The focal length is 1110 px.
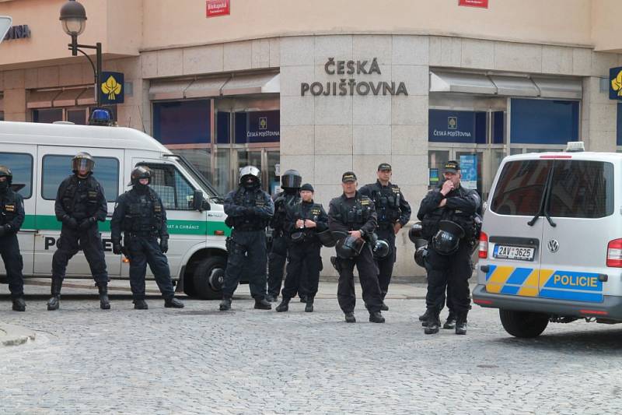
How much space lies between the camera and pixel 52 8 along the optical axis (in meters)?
22.6

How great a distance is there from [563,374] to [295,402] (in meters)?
2.47

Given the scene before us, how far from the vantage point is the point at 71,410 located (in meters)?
7.18

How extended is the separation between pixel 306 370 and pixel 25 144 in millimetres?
7122

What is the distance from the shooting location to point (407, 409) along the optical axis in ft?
23.9

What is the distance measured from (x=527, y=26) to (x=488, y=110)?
1750mm

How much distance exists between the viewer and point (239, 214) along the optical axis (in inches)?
530

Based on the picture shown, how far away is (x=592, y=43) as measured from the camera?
2166cm

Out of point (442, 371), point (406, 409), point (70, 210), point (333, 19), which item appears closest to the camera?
point (406, 409)

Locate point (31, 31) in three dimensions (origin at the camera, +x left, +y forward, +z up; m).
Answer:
(5.82, 23.02, 3.66)

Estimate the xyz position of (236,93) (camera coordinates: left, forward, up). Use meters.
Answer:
(1.42, 21.17, 2.17)

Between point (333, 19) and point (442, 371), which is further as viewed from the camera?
point (333, 19)

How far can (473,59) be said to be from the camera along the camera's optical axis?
20.6 meters

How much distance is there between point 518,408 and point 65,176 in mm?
8770

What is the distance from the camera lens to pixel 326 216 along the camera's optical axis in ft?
45.4

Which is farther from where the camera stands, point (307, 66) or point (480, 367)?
point (307, 66)

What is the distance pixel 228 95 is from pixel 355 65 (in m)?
2.91

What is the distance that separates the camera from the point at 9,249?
13.2m

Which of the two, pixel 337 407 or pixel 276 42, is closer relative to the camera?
pixel 337 407

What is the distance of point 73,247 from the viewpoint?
1348 cm

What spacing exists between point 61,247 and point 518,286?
588 cm

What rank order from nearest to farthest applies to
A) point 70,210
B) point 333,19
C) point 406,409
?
1. point 406,409
2. point 70,210
3. point 333,19

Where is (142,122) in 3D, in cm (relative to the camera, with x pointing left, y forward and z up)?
(339, 2225, 171)
